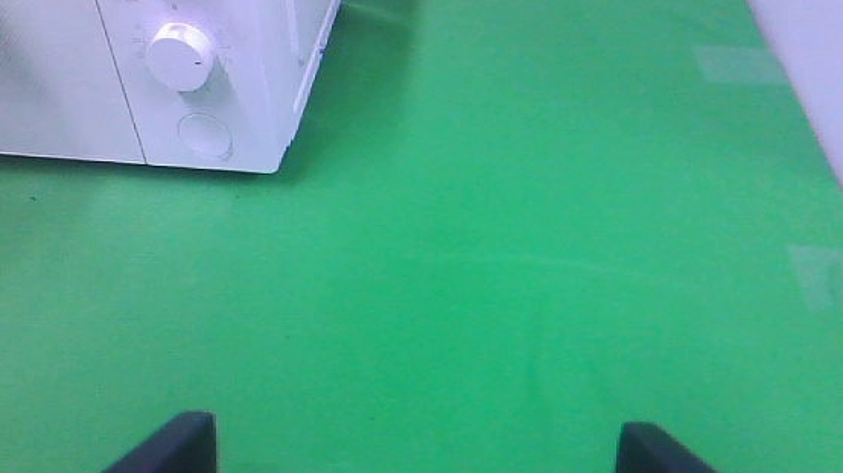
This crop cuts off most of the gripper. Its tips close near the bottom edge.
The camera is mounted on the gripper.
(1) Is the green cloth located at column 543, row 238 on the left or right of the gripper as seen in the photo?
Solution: Easy: right.
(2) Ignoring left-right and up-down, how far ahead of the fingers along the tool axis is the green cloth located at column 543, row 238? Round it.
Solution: It's 15 in.
